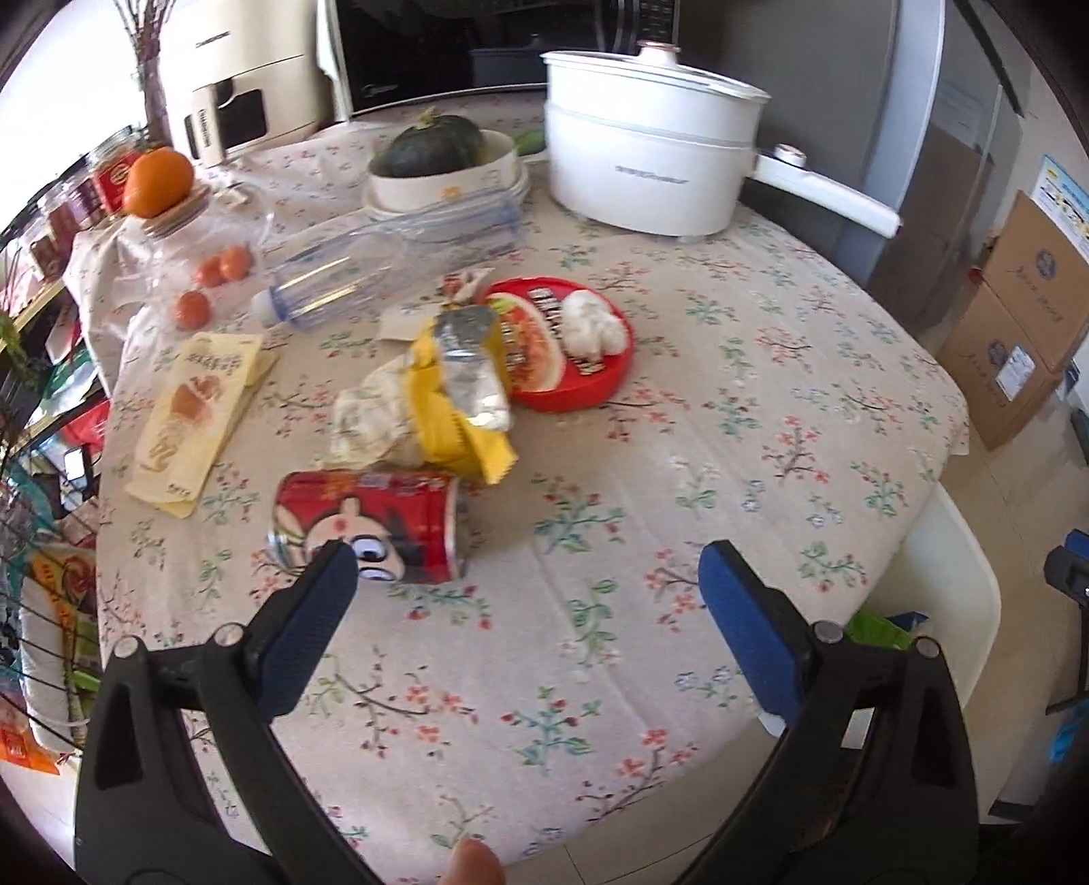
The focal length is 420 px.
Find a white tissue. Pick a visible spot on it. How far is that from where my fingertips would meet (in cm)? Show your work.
Where the fingertips would meet: pixel (525, 537), depth: about 13.1 cm
White tissue: pixel (586, 341), depth: about 24.0 cm
Ahead = object depth - fingertip depth = 24.0 - 13.1 = 10.9 cm
Right of the fingertips: about 3.5 cm
Down from the fingertips: about -8.6 cm
Straight-line distance = sqrt(ahead^2 + right^2 + down^2) = sqrt(10.9^2 + 3.5^2 + (-8.6)^2) = 14.3 cm
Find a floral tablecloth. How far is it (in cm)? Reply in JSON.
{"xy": [749, 423], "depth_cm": 24.5}
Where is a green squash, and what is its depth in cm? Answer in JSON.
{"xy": [436, 157], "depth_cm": 31.7}
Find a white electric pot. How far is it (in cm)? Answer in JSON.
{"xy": [647, 171], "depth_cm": 30.9}
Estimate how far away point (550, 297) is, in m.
0.294
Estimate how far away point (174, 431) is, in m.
0.232
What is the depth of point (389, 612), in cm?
18.3
